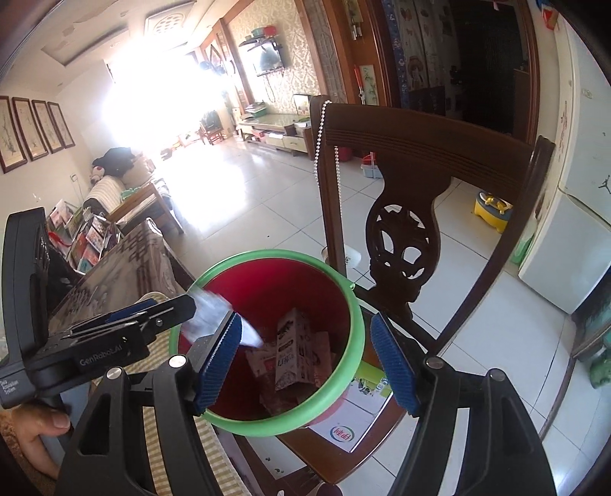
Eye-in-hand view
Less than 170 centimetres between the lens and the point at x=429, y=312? Yes
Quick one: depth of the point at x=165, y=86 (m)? Approx. 3.01 metres
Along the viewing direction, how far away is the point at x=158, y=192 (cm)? Approx. 174 centimetres
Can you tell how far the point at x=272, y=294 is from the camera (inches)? Approx. 15 inches
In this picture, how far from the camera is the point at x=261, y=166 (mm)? Approx. 2629 millimetres
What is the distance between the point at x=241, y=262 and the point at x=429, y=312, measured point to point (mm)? Approx. 1007 millimetres
